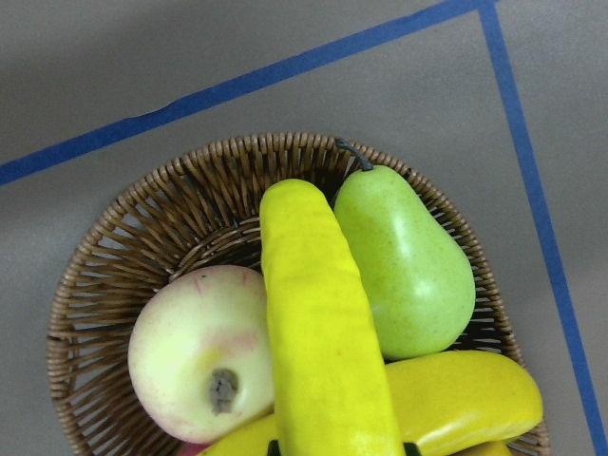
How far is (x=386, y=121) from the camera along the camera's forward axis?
252 mm

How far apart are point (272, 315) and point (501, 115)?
19.0 centimetres

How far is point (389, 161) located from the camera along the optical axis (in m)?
0.221

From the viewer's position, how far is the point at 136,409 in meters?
0.235

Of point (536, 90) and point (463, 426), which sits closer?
point (463, 426)

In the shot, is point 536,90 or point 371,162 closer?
point 371,162

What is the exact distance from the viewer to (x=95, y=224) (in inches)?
8.10

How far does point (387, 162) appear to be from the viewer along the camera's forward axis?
8.63 inches

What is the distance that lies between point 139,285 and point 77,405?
0.215 ft

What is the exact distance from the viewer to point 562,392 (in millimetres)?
291

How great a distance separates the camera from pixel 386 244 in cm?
18.6

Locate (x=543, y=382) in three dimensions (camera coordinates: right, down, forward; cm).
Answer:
(15.8, 10.3, 28.8)

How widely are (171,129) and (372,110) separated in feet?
0.372

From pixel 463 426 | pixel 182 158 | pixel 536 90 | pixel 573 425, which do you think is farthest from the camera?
pixel 573 425

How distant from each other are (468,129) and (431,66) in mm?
42

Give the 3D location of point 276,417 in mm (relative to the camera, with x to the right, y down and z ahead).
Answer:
(-9, 60, 137)

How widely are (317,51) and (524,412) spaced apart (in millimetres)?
207

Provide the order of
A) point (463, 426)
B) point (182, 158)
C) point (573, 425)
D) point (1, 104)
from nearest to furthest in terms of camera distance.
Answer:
point (463, 426) < point (182, 158) < point (1, 104) < point (573, 425)

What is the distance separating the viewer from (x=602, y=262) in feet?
0.912

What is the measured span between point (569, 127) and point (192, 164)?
0.221 metres

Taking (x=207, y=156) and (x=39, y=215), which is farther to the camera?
(x=39, y=215)

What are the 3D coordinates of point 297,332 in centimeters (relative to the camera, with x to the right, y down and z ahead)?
(-0.2, 3.4, 14.3)

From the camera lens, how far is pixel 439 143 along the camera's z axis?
256 mm
